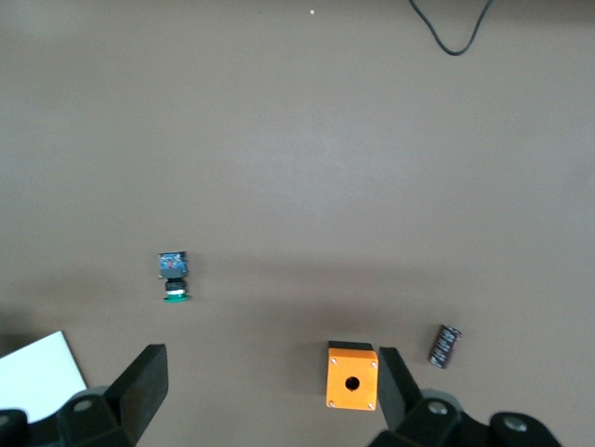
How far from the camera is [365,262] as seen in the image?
57.5 centimetres

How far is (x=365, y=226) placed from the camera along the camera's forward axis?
0.572 meters

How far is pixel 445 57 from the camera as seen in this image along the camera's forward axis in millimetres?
549

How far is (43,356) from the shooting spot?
0.555 m

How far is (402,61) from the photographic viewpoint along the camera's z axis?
55.2cm

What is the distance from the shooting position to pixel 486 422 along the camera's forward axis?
56.2 cm

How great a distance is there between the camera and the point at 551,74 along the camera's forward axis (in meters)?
0.543

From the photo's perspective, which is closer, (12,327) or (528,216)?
(528,216)

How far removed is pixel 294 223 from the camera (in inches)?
22.71

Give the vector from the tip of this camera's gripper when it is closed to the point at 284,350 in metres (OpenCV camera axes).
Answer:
(-0.014, 0.147, 0.427)

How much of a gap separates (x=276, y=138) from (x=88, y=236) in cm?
35.1

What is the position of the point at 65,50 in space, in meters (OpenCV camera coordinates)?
(-0.379, -0.281, 0.576)

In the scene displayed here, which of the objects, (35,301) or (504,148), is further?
(35,301)

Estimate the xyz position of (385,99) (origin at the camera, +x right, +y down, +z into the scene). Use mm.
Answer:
(133, -195, 557)

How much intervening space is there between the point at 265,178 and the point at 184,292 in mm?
224

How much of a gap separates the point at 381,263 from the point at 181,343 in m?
0.356

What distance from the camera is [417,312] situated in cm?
57.7

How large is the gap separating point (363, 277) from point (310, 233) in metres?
0.109

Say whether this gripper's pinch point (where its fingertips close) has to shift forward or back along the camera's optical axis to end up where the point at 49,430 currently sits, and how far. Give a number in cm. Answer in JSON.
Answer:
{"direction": "back", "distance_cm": 6.2}

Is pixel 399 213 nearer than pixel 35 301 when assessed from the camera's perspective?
Yes

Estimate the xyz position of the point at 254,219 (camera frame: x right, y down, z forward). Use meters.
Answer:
(-0.073, -0.009, 0.579)

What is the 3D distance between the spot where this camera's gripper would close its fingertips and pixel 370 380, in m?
0.419

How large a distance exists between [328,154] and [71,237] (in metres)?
0.448

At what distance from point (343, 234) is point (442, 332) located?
220 millimetres

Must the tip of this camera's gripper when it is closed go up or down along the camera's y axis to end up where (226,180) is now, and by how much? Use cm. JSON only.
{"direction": "up", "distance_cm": 13.1}
